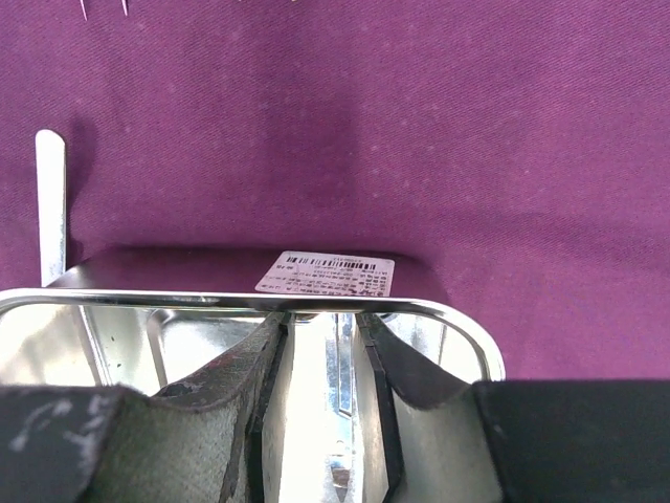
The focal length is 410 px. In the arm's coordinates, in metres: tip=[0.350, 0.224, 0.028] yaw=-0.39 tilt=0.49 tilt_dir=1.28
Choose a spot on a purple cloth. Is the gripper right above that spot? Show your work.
Purple cloth: at (483, 140)
Spot straight below the gripper: (325, 300)
Error right in the picture ≈ 0.049 m
Error up in the picture ≈ 0.060 m
Picture right, in the arm's axes = (cos(yaw), sin(yaw)) = (cos(-0.39), sin(-0.39)) = (0.925, -0.380)
Picture up, in the arm's axes = (-sin(yaw), cos(yaw)) = (0.380, 0.925)
Move = error right · picture right + error up · picture up = 0.049 · (0.925, -0.380) + 0.060 · (0.380, 0.925) = (0.068, 0.037) m
New position = tip + move = (0.350, 0.224) + (0.068, 0.037) = (0.418, 0.261) m
Length of the move = √(0.068² + 0.037²) = 0.077 m
Lined up (within 0.02 m)? 0.077 ≥ 0.02, so no
